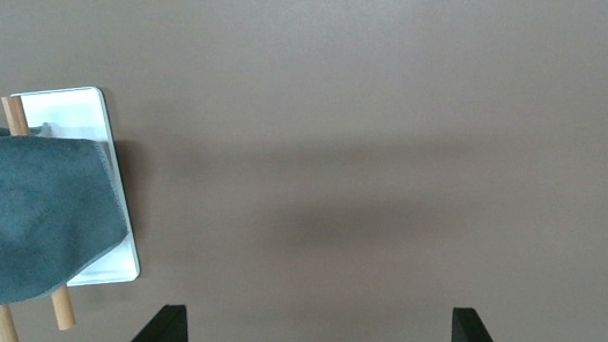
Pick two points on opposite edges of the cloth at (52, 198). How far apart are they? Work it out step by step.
Real span ≈ 15.4 cm
Edge pixels: (52, 139), (52, 290)
Apparent span = 290 - 139 = 151 px
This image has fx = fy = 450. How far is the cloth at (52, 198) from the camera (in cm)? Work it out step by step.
Distance from the camera = focal length * real span / apparent span = 450 * 15.4 / 151 = 45.9 cm
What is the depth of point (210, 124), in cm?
51.8
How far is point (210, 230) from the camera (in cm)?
54.7
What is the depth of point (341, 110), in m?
0.513
